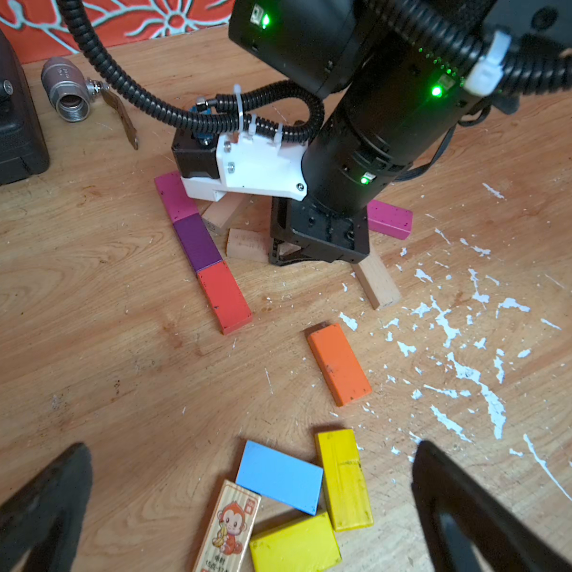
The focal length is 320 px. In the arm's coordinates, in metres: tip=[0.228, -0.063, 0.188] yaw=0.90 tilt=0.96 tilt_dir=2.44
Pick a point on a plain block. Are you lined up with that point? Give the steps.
Plain block: at (203, 255)
Going straight down, the gripper lands at: (242, 459)
Error right in the picture: about -0.039 m
Error up in the picture: about 0.163 m
Picture right, in the arm's axes = (cos(yaw), sin(yaw)) = (cos(0.90), sin(0.90)) = (0.622, 0.783)
Picture up, in the arm's axes = (-sin(yaw), cos(yaw)) = (-0.783, 0.622)
Move = error right * picture right + error up * picture up = -0.039 * (0.622, 0.783) + 0.163 * (-0.783, 0.622) = (-0.152, 0.071) m
New position = tip + move = (0.228, -0.063) + (-0.152, 0.071) = (0.076, 0.008) m
Distance to move = sqrt((-0.152)^2 + 0.071^2) = 0.168 m
Lined up (within 0.02 m)? 0.168 >= 0.02, so no
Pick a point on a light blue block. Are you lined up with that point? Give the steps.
Light blue block: at (276, 475)
Going straight down, the gripper lands at: (242, 459)
Error right in the picture: about 0.025 m
Error up in the picture: about -0.009 m
Picture right, in the arm's axes = (cos(yaw), sin(yaw)) = (cos(0.90), sin(0.90)) = (0.622, 0.783)
Picture up, in the arm's axes = (-sin(yaw), cos(yaw)) = (-0.783, 0.622)
Move = error right * picture right + error up * picture up = 0.025 * (0.622, 0.783) + (-0.009) * (-0.783, 0.622) = (0.023, 0.014) m
New position = tip + move = (0.228, -0.063) + (0.023, 0.014) = (0.251, -0.049) m
Distance to move = sqrt(0.023^2 + 0.014^2) = 0.027 m
Lined up (within 0.02 m)? 0.027 >= 0.02, so no
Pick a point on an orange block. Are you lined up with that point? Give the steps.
Orange block: at (346, 380)
Going straight down, the gripper lands at: (242, 459)
Error right in the picture: about 0.087 m
Error up in the picture: about 0.055 m
Picture right, in the arm's axes = (cos(yaw), sin(yaw)) = (cos(0.90), sin(0.90)) = (0.622, 0.783)
Picture up, in the arm's axes = (-sin(yaw), cos(yaw)) = (-0.783, 0.622)
Move = error right * picture right + error up * picture up = 0.087 * (0.622, 0.783) + 0.055 * (-0.783, 0.622) = (0.011, 0.102) m
New position = tip + move = (0.228, -0.063) + (0.011, 0.102) = (0.239, 0.039) m
Distance to move = sqrt(0.011^2 + 0.102^2) = 0.103 m
Lined up (within 0.02 m)? 0.103 >= 0.02, so no
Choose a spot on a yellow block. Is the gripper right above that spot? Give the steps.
Yellow block: at (337, 445)
Going straight down, the gripper lands at: (242, 459)
Error right in the picture: about 0.073 m
Error up in the picture: about 0.009 m
Picture right, in the arm's axes = (cos(yaw), sin(yaw)) = (cos(0.90), sin(0.90)) = (0.622, 0.783)
Picture up, in the arm's axes = (-sin(yaw), cos(yaw)) = (-0.783, 0.622)
Move = error right * picture right + error up * picture up = 0.073 * (0.622, 0.783) + 0.009 * (-0.783, 0.622) = (0.038, 0.063) m
New position = tip + move = (0.228, -0.063) + (0.038, 0.063) = (0.266, 0.000) m
Distance to move = sqrt(0.038^2 + 0.063^2) = 0.074 m
Lined up (within 0.02 m)? 0.074 >= 0.02, so no
